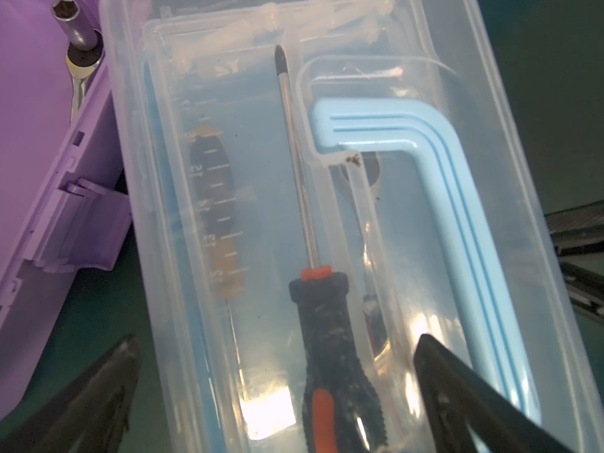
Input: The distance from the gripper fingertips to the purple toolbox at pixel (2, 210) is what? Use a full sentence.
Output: Measured from the fingertips, the purple toolbox at pixel (2, 210) is 217 mm away.
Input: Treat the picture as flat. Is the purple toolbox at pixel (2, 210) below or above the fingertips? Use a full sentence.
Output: The purple toolbox at pixel (2, 210) appears above the fingertips in the picture.
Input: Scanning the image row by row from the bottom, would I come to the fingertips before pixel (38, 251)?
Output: Yes.
